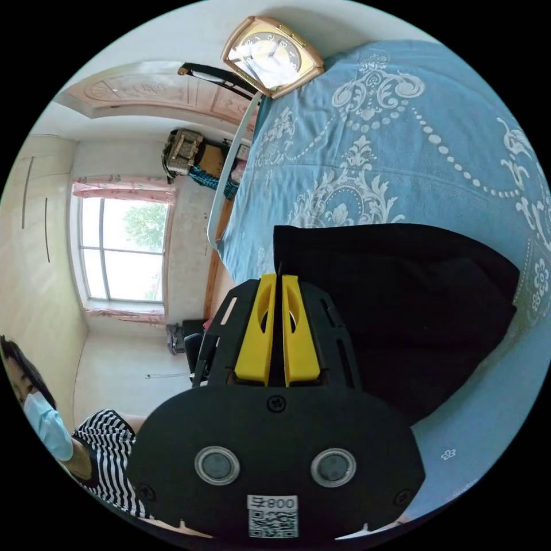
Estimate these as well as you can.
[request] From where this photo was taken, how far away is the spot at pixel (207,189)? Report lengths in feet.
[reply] It's 8.9 ft away.
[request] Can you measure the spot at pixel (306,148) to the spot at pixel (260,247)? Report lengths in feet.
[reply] ~1.1 ft
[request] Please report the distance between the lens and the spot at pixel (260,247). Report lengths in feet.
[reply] Close to 1.8 ft.
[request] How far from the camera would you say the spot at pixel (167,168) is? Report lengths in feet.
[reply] That's 5.4 ft.
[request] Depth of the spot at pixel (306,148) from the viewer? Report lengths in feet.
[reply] It's 1.2 ft away.
